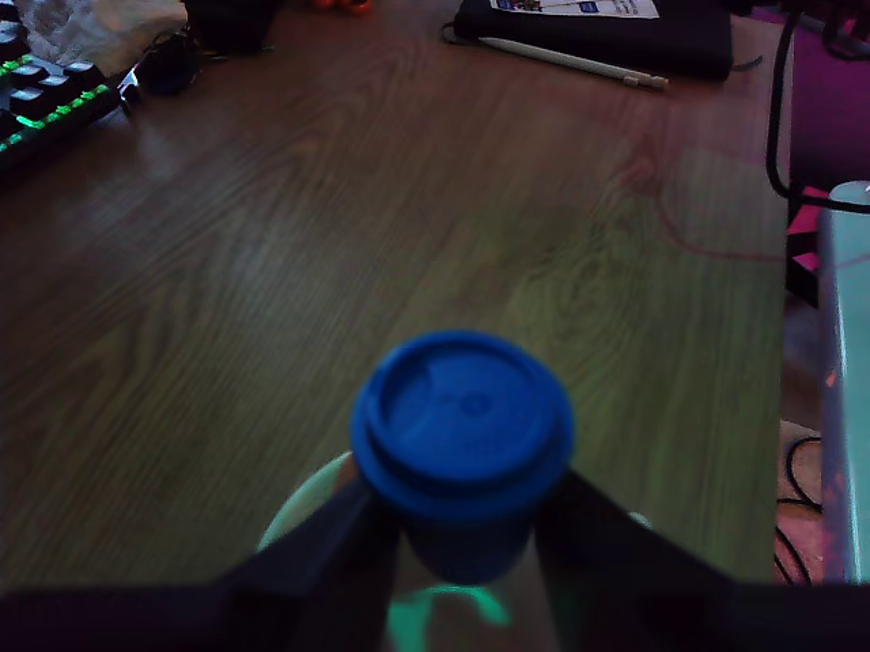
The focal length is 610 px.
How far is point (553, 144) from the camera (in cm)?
39.6
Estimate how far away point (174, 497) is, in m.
0.229
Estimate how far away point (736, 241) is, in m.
0.341
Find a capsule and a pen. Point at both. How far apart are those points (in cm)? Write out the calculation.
Capsule: pixel (461, 432), depth ≈ 9.3 cm
Pen: pixel (574, 63), depth ≈ 45.9 cm
Offset across the image ≈ 23.6 cm
Depth offset = 45.9 - 9.3 = 36.6 cm
Total distance = sqrt(offset across the image^2 + depth offset^2) = sqrt(23.6^2 + 36.6^2) = 43.5 cm
